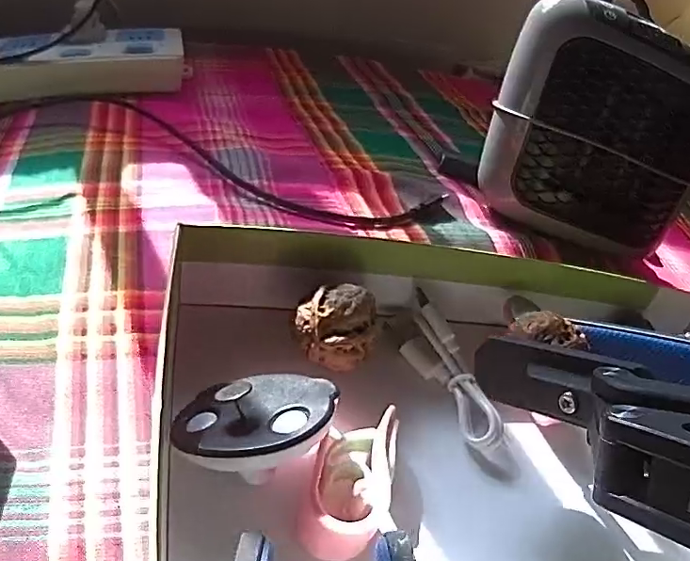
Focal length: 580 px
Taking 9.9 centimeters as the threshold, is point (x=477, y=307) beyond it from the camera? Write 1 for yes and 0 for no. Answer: 1
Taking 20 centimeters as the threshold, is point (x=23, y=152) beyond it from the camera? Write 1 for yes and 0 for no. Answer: 1
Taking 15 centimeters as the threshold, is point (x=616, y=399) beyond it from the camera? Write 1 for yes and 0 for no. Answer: 0
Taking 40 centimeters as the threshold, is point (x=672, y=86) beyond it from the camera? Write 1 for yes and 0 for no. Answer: 0
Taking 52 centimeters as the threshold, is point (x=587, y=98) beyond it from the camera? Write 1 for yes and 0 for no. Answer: 0
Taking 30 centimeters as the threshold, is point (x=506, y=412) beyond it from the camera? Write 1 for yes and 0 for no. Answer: 0
